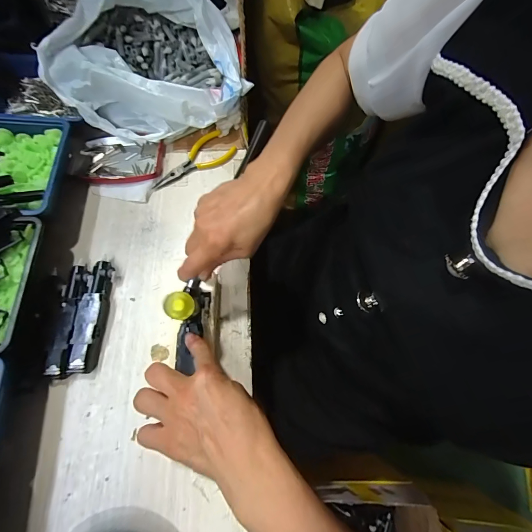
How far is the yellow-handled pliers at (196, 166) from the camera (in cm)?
43.3
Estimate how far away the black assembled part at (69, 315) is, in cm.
33.6
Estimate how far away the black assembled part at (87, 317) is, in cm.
33.9
